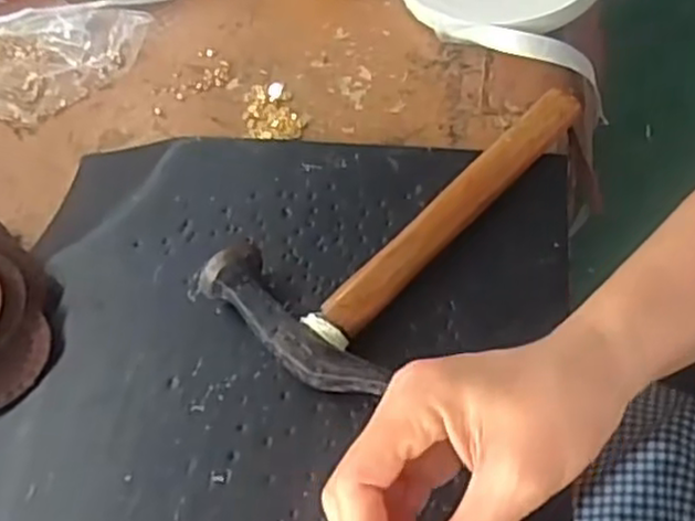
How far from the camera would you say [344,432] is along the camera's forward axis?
1.302ft

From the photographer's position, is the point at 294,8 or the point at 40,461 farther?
the point at 294,8

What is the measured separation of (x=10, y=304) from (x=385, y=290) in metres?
0.196

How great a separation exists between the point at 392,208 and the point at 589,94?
19.9 cm

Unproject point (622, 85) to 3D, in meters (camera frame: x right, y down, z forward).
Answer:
(0.505, -0.321, 1.334)

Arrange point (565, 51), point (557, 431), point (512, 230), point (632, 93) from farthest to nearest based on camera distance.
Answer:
1. point (632, 93)
2. point (565, 51)
3. point (512, 230)
4. point (557, 431)

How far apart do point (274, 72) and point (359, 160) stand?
0.408 feet

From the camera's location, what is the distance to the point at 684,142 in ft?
4.425

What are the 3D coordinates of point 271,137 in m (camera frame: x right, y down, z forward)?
(-0.049, -0.083, 0.520)

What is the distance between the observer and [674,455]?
0.466 meters

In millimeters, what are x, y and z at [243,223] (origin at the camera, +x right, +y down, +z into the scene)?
(-60, -23, 472)

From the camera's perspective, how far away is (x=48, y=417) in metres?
0.426

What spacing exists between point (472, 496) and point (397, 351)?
0.127m

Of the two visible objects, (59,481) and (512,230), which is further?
(512,230)

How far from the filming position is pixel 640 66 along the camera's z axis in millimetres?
1337

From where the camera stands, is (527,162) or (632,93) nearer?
(527,162)

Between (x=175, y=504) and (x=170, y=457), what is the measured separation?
2.3cm

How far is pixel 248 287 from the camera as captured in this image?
1.372 ft

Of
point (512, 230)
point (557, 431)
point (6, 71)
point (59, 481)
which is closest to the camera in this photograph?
point (557, 431)

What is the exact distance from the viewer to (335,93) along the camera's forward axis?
0.542m

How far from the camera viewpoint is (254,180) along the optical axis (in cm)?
48.3

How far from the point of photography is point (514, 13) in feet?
1.699

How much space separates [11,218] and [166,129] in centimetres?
10.8
